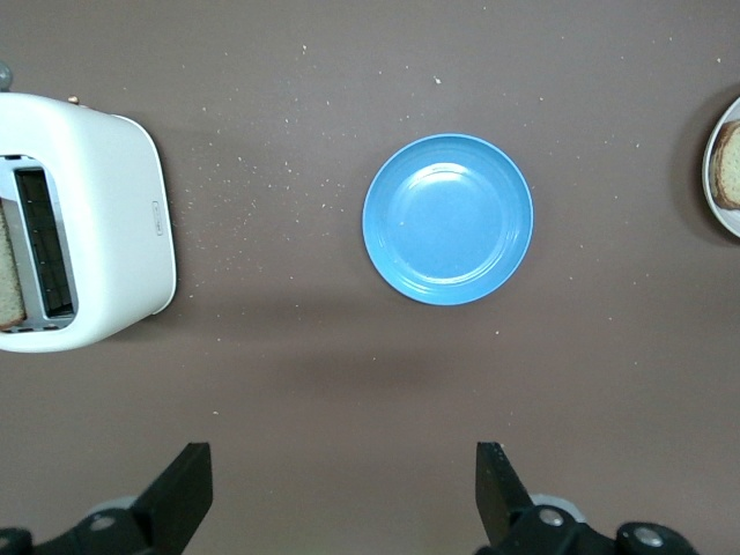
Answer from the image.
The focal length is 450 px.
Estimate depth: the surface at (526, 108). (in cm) 51.8 cm
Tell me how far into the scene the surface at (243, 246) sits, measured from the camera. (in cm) 54.2 cm
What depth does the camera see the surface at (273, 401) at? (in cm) 58.2 cm
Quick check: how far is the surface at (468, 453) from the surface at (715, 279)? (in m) 0.387 m
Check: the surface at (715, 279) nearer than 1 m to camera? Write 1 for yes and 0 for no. 1
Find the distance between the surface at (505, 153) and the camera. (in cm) 52.8 cm
